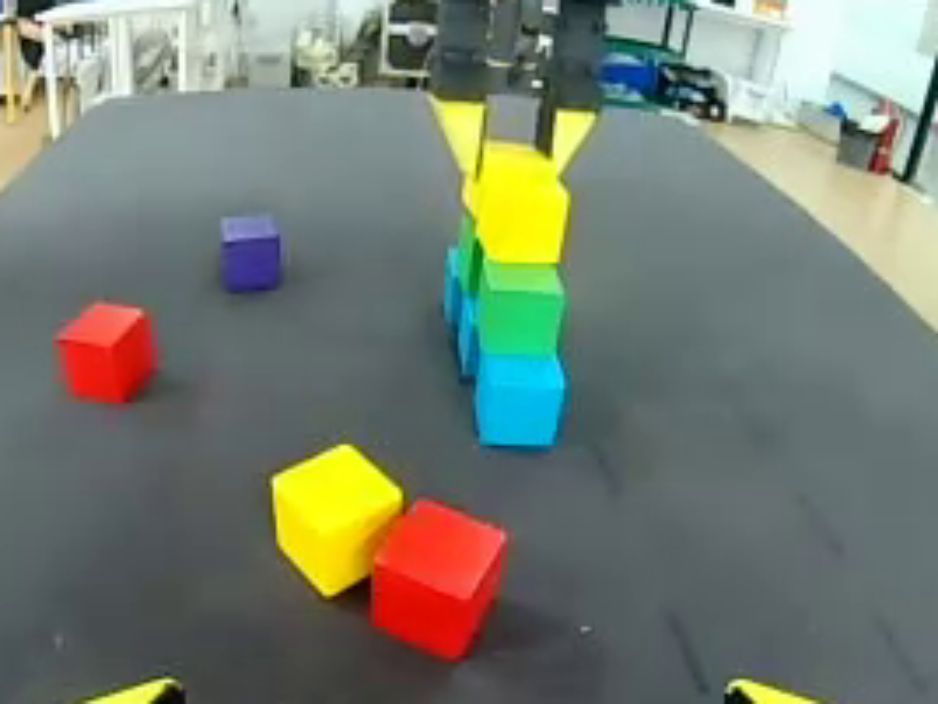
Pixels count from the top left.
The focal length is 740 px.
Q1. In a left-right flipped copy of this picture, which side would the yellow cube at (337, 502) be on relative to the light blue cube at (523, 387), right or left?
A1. Right.

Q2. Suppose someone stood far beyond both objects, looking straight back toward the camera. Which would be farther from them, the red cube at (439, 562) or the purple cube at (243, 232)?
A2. The red cube.

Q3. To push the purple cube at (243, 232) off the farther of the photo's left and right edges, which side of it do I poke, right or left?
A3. Left.

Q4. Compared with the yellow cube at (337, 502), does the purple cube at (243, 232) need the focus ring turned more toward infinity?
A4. Yes.

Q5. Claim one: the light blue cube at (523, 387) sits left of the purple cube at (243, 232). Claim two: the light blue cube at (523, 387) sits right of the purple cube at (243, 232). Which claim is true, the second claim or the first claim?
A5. The second claim.

